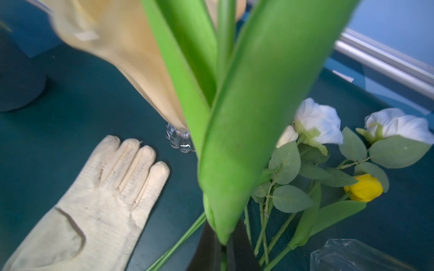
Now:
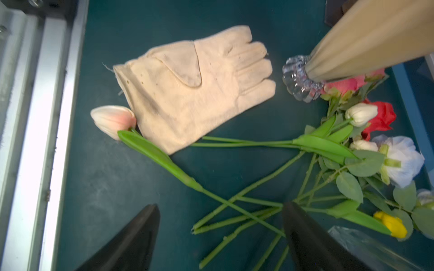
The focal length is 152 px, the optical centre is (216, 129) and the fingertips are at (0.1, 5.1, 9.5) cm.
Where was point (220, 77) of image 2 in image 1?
[104, 211]
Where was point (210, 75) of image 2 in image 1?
[91, 219]
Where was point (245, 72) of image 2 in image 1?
[127, 180]
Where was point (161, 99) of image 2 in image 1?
out of view
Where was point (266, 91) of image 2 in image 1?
[158, 178]
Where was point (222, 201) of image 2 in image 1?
out of view
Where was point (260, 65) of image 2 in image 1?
[139, 158]
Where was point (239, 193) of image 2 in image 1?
out of view
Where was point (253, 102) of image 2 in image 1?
[150, 203]
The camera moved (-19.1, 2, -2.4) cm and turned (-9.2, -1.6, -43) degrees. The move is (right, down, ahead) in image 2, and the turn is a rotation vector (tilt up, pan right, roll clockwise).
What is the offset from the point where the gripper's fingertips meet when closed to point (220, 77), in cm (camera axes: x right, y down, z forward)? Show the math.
Same point in image 1: (104, 211)
Lens distortion: small
Without the rotation = (104, 211) rotated by (9.2, 1.6, 43) degrees = (97, 93)
Shift in x = 97 - 220 = -123 px
Pixels from centre = 97 - 216 = -119 px
Depth = (focal length * move right - pixels from centre * move ahead) / shift = (152 * (-19.1) - (-119) * (-2.4)) / (-123) = (-2903.2 - 285.6) / (-123) = -3188.8 / (-123) = 25.9 cm
Right of the camera ≈ 0.7 cm
Down from the camera ≈ -8.1 cm
From the fingertips = (right, down, depth) - fingertips = (0.7, -8.1, 25.9) - (0.1, 5.1, 9.5) = (0.6, -13.2, 16.4) cm
Between the fingers? no
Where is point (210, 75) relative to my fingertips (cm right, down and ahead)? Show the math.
Same point in image 1: (91, 219)
Lens distortion: small
Without the rotation = (91, 219) rotated by (9.2, 1.6, 43) degrees = (83, 90)
Shift in x = 83 - 210 = -127 px
Pixels from centre = 83 - 216 = -133 px
Depth = (focal length * move right - pixels from centre * move ahead) / shift = (152 * (-19.1) - (-133) * (-2.4)) / (-127) = (-2903.2 - 319.2) / (-127) = -3222.4 / (-127) = 25.4 cm
Right of the camera ≈ -1.0 cm
Down from the camera ≈ -8.4 cm
From the fingertips = (right, down, depth) - fingertips = (-1.0, -8.4, 25.4) - (0.1, 5.1, 9.5) = (-1.1, -13.5, 15.9) cm
Between the fingers? no
